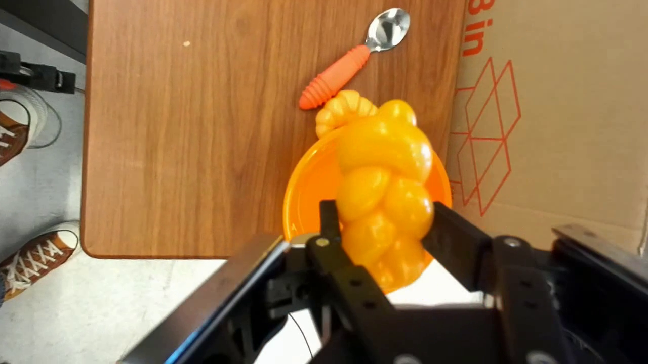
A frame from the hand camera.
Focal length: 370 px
quick check: the bowl located at column 304, row 202 or pixel column 27, row 38 closer to cam?
Answer:
The bowl located at column 304, row 202 is closer to the camera.
Which one is farther, camera-wise: pixel column 451, row 55 or pixel column 248, row 64?
Answer:
Pixel column 451, row 55 is farther.
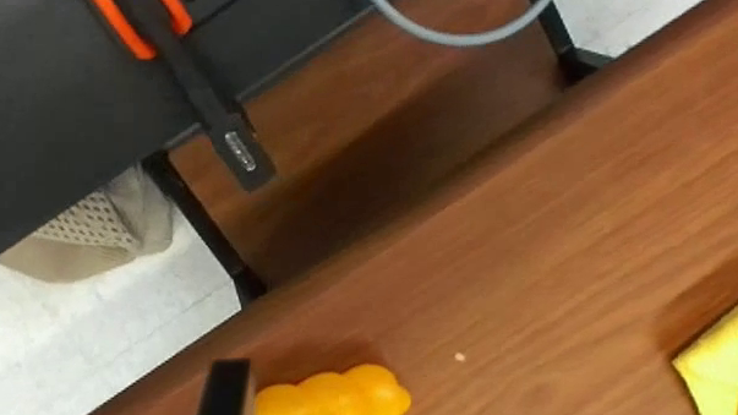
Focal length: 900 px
quick check: pixel column 577, row 41 or pixel column 120, row 217 closer to cam?
Answer:
Pixel column 120, row 217 is closer to the camera.
Which one is farther, camera-wise: pixel column 277, row 138 or pixel column 671, row 136?
Answer:
Pixel column 277, row 138 is farther.
